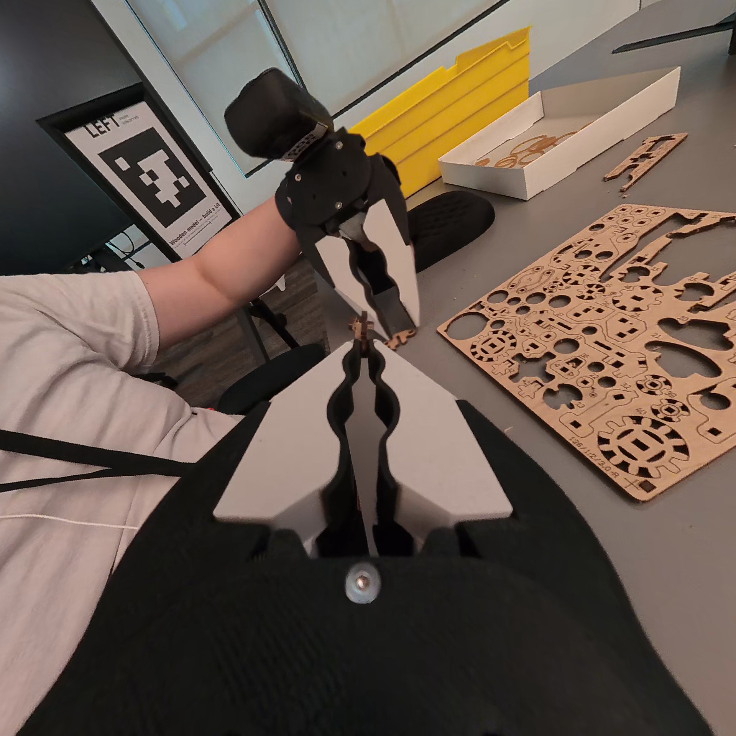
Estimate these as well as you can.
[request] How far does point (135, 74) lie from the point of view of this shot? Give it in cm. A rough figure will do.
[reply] 98 cm
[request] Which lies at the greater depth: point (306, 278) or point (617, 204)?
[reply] Point (306, 278)
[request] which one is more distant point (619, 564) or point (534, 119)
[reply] Point (534, 119)
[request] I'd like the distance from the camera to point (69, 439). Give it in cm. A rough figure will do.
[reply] 26 cm
